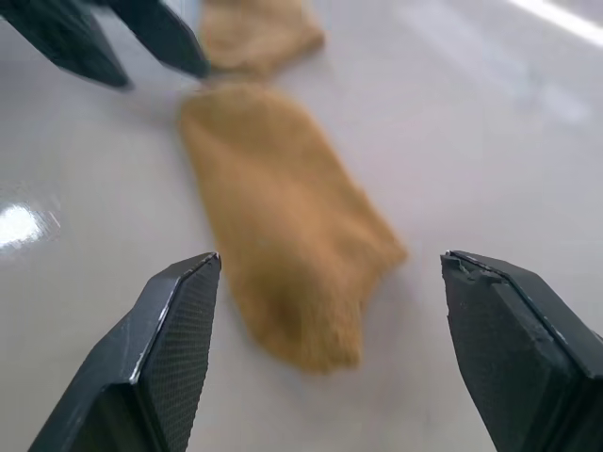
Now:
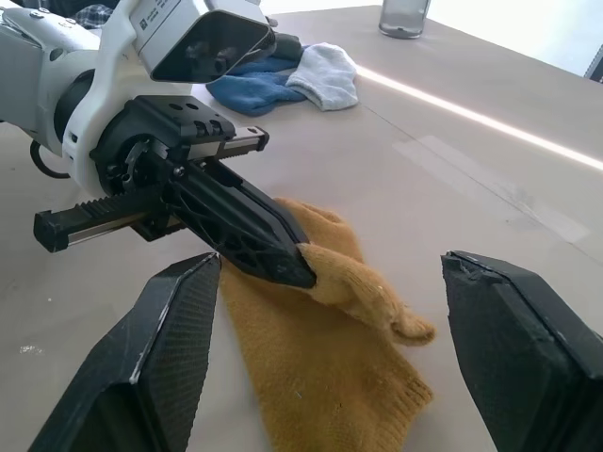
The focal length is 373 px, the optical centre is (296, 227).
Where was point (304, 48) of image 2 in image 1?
out of view
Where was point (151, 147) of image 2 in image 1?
out of view
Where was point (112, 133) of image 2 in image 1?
out of view
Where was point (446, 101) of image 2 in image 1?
out of view
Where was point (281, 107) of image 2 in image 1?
out of view
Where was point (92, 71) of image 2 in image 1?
out of view
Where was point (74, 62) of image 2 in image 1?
out of view
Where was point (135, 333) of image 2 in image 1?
on the gripper
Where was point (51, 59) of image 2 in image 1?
out of view
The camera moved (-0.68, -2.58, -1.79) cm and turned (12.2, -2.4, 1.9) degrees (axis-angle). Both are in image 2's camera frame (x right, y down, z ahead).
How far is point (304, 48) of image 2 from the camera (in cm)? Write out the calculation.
In image 1: out of view, so can't triangulate
Estimated depth ≈ 53.3 cm
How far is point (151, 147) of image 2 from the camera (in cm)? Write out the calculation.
In image 1: out of view, so can't triangulate
Estimated depth ≈ 15.7 cm
